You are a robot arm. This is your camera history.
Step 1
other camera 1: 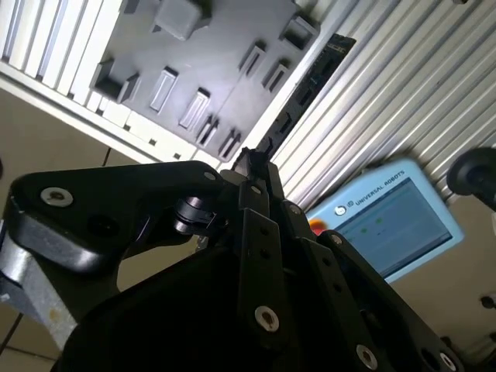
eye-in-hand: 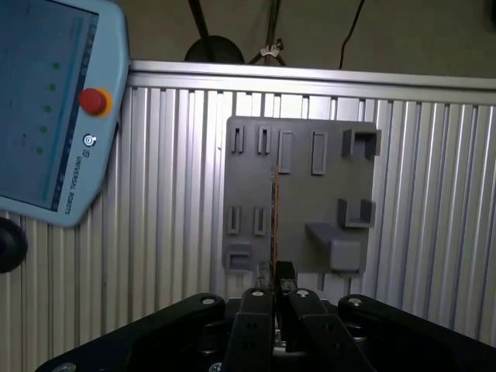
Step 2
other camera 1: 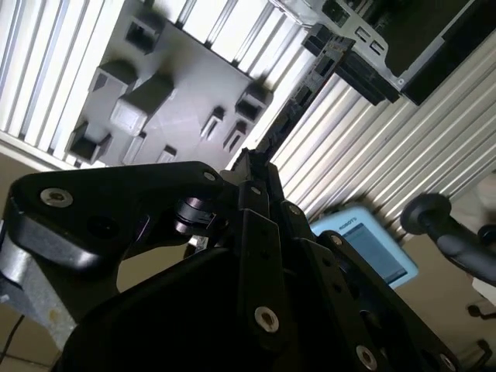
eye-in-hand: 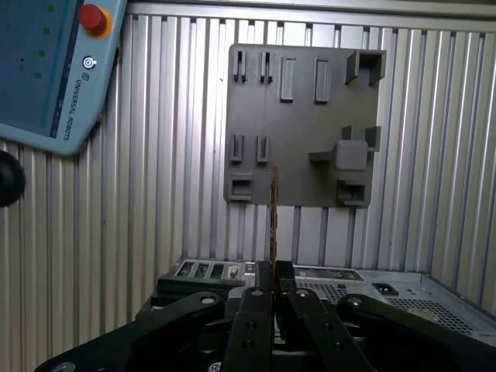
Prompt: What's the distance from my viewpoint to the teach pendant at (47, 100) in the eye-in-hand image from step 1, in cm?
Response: 39cm or so.

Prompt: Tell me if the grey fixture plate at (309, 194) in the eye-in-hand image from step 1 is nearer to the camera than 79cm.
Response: Yes.

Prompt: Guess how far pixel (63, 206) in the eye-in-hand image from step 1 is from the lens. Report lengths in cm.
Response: The depth is 40cm.

